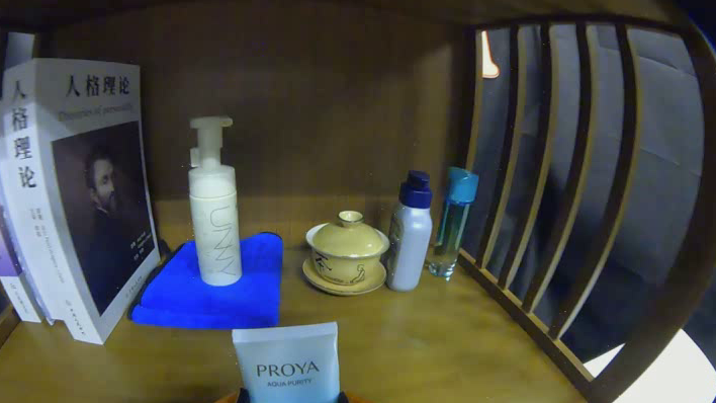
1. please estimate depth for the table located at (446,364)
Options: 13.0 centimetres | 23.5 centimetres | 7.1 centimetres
23.5 centimetres
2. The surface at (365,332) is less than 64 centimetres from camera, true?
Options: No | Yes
Yes
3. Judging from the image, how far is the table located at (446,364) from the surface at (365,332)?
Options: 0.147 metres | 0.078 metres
0.078 metres
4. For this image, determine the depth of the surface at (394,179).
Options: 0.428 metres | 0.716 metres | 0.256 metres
0.428 metres
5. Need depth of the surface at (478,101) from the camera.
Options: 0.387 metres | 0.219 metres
0.387 metres
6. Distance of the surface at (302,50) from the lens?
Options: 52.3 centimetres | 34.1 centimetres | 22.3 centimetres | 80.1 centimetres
34.1 centimetres
